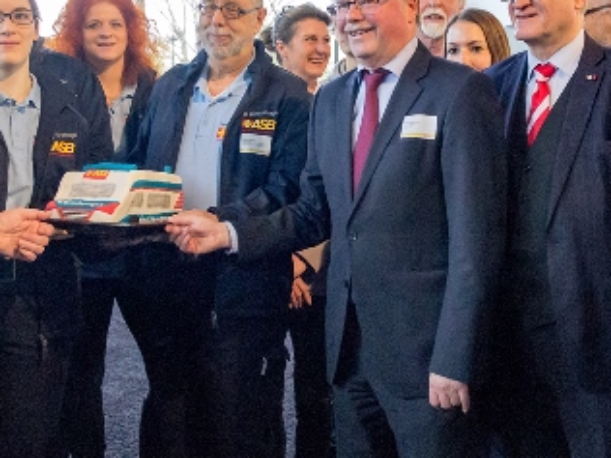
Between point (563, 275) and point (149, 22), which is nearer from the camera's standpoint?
point (563, 275)

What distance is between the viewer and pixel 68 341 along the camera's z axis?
286cm

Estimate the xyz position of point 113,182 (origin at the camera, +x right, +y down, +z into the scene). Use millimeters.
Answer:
(-533, -130, 2615)

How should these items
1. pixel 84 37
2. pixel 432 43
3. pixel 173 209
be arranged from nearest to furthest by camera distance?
pixel 173 209 → pixel 84 37 → pixel 432 43

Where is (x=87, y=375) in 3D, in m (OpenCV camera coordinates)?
(-0.79, 0.53, 3.49)

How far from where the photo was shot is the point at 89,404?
3509mm

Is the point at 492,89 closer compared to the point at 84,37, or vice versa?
the point at 492,89

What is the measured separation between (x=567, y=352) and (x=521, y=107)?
25.4 inches

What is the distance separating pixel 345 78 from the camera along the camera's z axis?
2.56 m

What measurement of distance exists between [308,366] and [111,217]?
1.18m

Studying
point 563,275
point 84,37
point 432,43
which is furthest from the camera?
point 432,43

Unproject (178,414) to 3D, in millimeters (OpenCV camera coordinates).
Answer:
(-415, 608, 3140)

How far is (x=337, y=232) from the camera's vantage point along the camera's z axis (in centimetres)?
245

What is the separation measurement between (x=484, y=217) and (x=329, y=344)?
0.55 meters

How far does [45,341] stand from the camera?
9.10 feet

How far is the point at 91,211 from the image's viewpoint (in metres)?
2.58

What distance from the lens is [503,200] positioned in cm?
224

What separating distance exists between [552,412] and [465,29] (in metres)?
2.00

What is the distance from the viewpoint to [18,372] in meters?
2.77

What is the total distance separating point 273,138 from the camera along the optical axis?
9.60 ft

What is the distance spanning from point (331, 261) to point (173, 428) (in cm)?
99

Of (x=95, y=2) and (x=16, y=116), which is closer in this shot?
(x=16, y=116)

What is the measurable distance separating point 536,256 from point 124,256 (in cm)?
144
